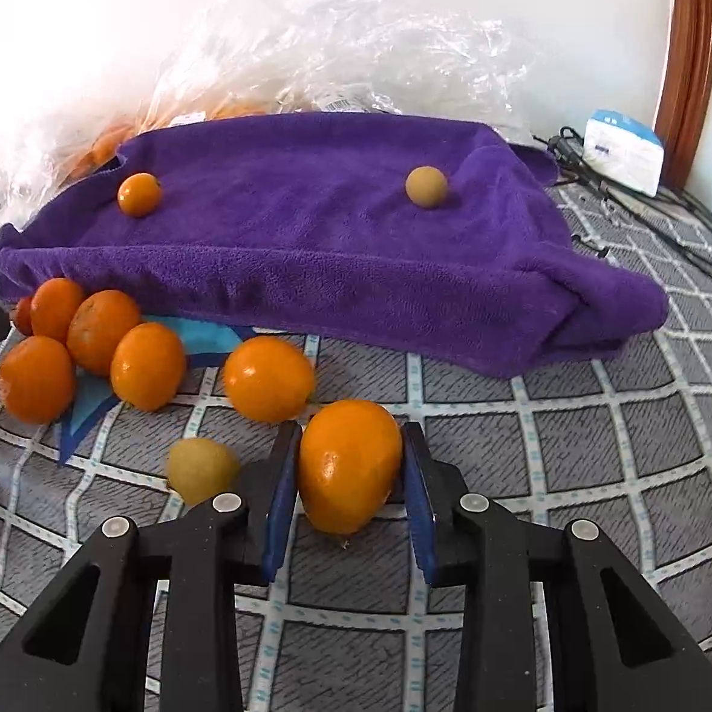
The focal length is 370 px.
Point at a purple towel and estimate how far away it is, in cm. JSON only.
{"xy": [287, 221], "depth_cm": 21.2}
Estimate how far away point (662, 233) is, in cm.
22.1
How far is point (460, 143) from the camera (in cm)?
25.8
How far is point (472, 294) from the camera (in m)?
0.129
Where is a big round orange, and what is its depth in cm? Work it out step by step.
Location: (270, 380)
Opposite edges: (227, 358), (306, 400)
Size in the image = √((306 - 227)² + (400 - 358)²) = 89 px
Physical size ≈ 3.2 cm
Distance from the camera = focal length · physical size / size in the image = 370 · 3.2 / 89 = 13.3 cm
